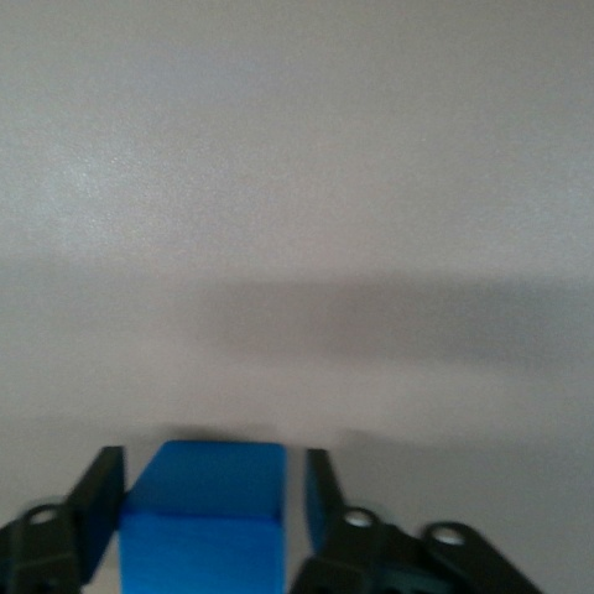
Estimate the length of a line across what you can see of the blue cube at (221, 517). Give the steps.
Actual size ≈ 4.6 cm
Opposite edges: (121, 517), (284, 517)
Size in pixels = 284 - 121 = 163 px
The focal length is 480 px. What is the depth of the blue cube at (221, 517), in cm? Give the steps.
Depth = focal length × actual size / size in pixels = 480 × 4.6 / 163 = 13.5 cm
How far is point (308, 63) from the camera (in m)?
0.16
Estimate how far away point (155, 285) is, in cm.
17.6
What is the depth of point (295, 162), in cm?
16.6
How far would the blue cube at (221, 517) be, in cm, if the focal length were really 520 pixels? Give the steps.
Depth = focal length × actual size / size in pixels = 520 × 4.6 / 163 = 14.7 cm
